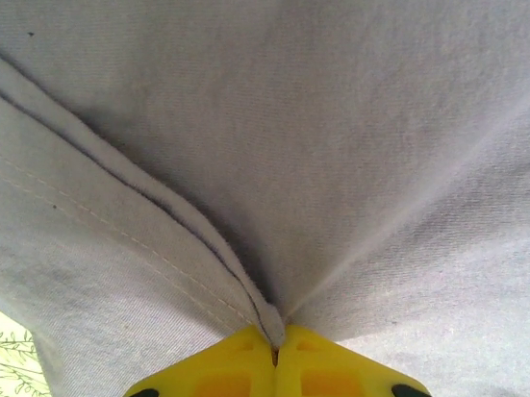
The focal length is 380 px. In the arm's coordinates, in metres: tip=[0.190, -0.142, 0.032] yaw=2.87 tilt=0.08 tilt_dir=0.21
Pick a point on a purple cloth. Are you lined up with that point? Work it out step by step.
Purple cloth: at (274, 313)
Where the gripper would land: (277, 308)
Gap right in the image ≈ 0.000 m
Gap up in the image ≈ 0.007 m
Image right, in the arm's axes = (cos(yaw), sin(yaw)) = (cos(2.87), sin(2.87)) = (-0.963, 0.268)
Image up, in the arm's axes = (-sin(yaw), cos(yaw)) = (-0.268, -0.963)
Move = gap right * image right + gap up * image up = 0.000 * (-0.963, 0.268) + 0.007 * (-0.268, -0.963) = (-0.002, -0.007) m
Goal = tip + move = (0.190, -0.142) + (-0.002, -0.007) = (0.188, -0.149) m
Length of the move = sqrt((-0.002)^2 + (-0.007)^2) = 0.007 m
Lined up (within 0.02 m)? 0.007 < 0.02, so yes
